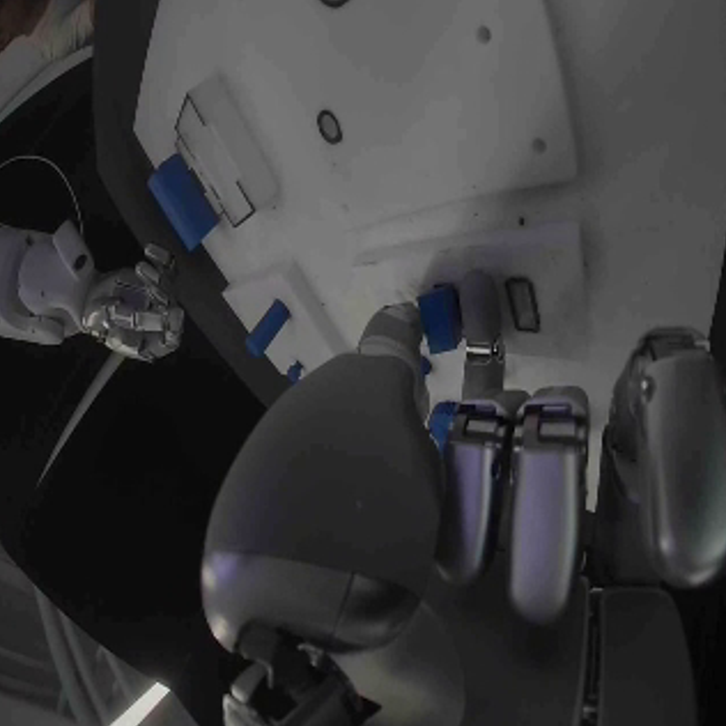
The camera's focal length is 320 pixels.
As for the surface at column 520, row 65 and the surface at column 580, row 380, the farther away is the surface at column 580, row 380.
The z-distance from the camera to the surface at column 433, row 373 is 0.211 meters.
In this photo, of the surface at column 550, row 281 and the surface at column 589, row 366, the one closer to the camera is the surface at column 550, row 281.
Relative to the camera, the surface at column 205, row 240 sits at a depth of 0.293 meters.
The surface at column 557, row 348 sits 0.117 meters from the camera.
